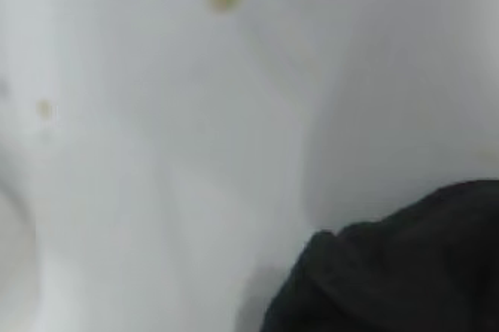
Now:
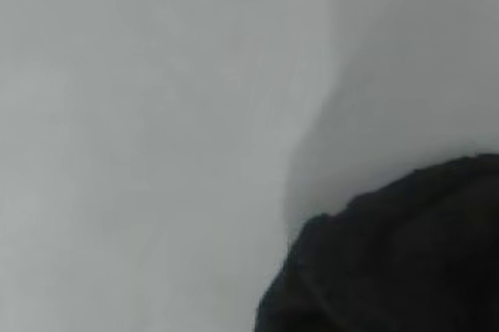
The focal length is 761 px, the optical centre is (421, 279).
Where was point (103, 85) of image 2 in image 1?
out of view
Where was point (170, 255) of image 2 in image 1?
out of view
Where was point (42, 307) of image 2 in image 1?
out of view
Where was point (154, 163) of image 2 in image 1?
out of view
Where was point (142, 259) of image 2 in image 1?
out of view
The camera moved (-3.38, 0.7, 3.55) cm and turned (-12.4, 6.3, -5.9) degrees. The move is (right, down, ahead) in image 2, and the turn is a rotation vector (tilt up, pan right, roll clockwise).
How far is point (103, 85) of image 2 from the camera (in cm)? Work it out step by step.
In image 1: out of view, so can't triangulate
Depth ≈ 13.2 cm
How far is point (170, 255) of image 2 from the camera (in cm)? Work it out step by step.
In image 1: out of view, so can't triangulate
Depth ≈ 14.0 cm
